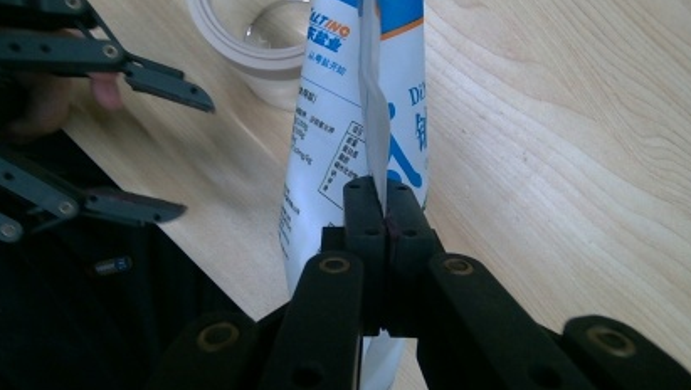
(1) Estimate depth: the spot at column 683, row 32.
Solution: About 252 mm from the camera.
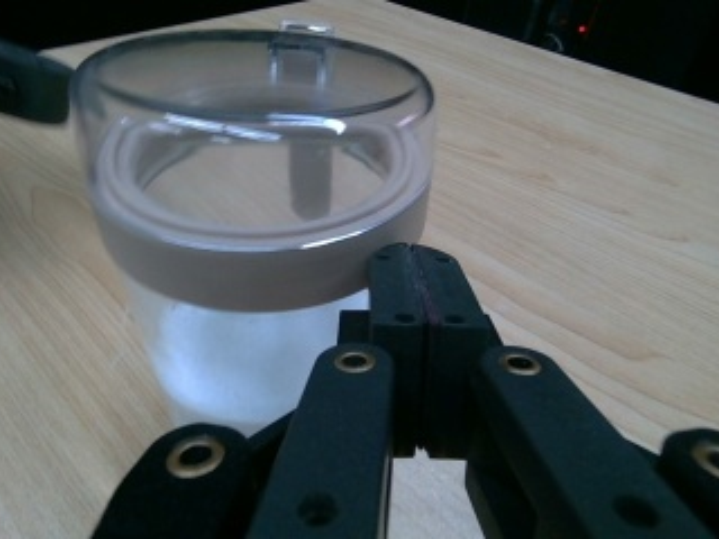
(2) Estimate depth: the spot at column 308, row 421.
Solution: About 61 mm from the camera.
